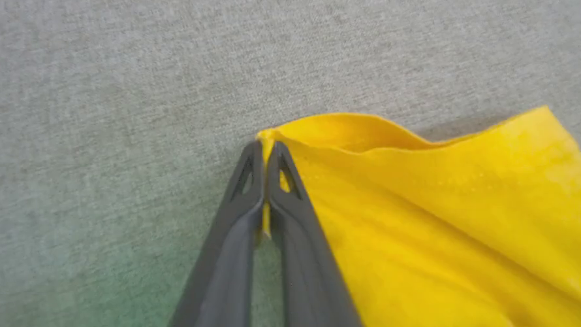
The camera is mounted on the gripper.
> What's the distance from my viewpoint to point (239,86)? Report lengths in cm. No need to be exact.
10 cm
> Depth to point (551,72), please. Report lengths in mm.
129 mm
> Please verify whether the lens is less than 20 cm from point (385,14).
yes
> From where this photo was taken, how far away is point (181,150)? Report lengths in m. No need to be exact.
0.09 m
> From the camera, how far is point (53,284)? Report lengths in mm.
84 mm
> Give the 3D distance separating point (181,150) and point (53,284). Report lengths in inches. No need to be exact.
2 in
